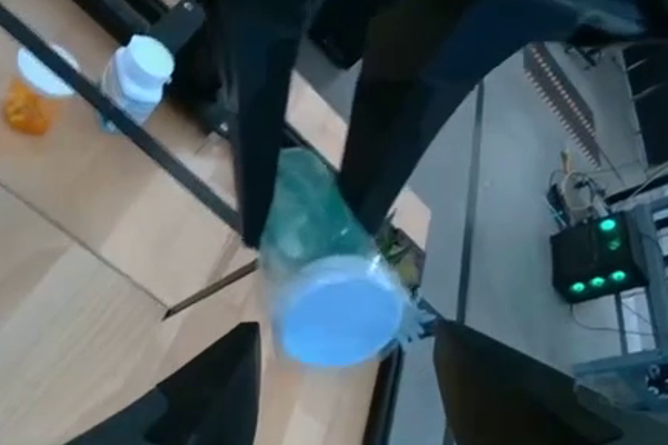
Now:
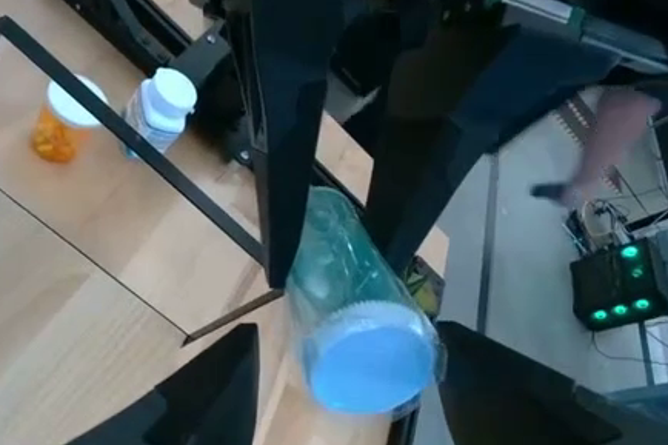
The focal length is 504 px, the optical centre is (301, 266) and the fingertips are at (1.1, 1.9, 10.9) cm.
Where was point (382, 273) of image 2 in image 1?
[353, 229]
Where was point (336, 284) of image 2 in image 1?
[309, 242]
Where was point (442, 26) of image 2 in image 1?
out of view
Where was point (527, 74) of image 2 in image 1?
[497, 29]
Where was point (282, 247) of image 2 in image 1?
[255, 205]
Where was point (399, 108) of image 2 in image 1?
[373, 68]
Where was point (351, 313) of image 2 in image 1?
[320, 265]
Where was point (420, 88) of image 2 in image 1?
[392, 46]
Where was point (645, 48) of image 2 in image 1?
[615, 5]
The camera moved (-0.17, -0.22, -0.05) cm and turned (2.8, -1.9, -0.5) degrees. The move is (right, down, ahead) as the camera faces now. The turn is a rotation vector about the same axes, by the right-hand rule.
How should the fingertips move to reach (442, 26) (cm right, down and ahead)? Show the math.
Match in image 1: out of view, so can't triangulate
Estimated depth ≈ 13.7 cm
Right of the camera = (x - centre x) · depth / focal length = (442 - 301) · 13.7 / 504 = 3.8 cm
Down from the camera = (y - centre y) · depth / focal length = (26 - 266) · 13.7 / 504 = -6.5 cm
Offset = (right, down, depth) - fingertips = (3.8, -6.5, 13.7) - (1.1, 1.9, 10.9) = (2.7, -8.4, 2.8) cm
Would the fingertips close on that exact spot? no
